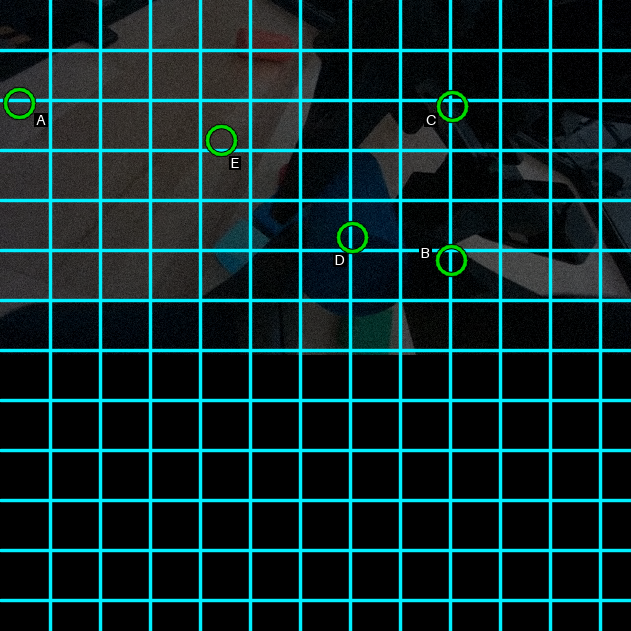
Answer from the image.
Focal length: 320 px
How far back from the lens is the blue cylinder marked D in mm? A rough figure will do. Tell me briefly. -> That's 79 mm.
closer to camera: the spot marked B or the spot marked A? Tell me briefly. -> Going with the spot marked B.
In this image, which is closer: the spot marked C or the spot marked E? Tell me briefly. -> I'd say the spot marked C.
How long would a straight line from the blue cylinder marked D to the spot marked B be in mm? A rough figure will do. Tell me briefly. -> About 24 mm apart.
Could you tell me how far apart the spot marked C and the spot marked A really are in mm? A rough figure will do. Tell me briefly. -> The distance is about 276 mm.
